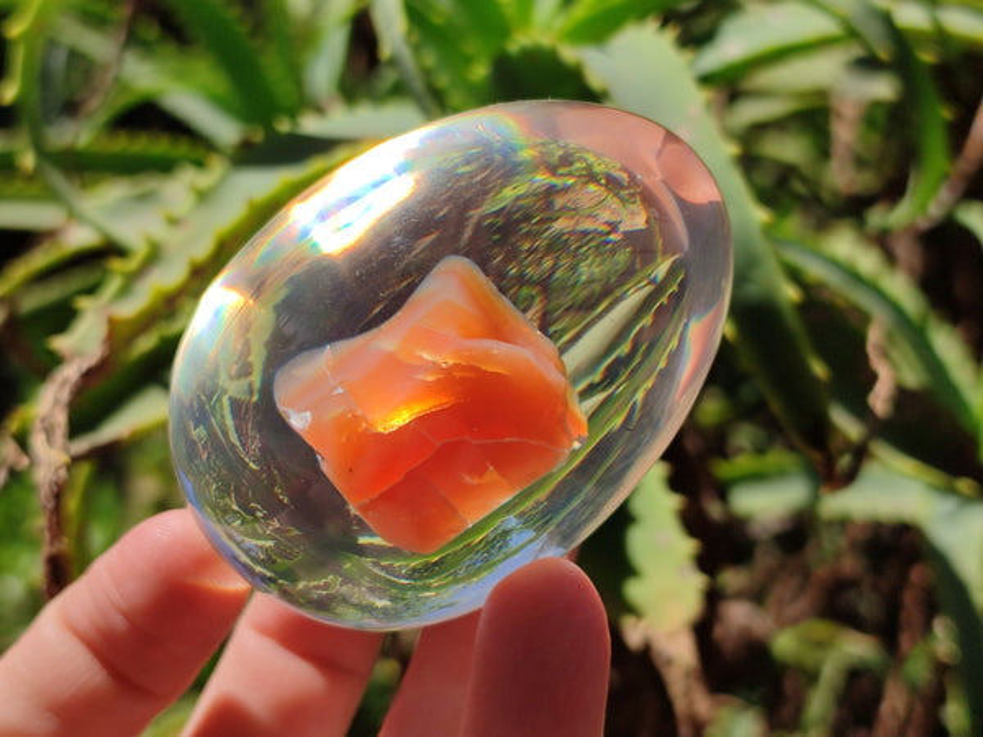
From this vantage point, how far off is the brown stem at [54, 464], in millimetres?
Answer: It's roughly 410 mm from the lens.
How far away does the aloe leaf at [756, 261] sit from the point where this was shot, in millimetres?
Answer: It's 410 mm away.
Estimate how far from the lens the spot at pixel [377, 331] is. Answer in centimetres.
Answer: Maybe 36.6 cm.
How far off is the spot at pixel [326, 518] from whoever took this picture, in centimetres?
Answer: Looks like 36.2 cm.
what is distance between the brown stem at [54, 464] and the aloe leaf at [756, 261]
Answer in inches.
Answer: I get 8.4 in.
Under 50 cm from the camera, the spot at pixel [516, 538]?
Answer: yes
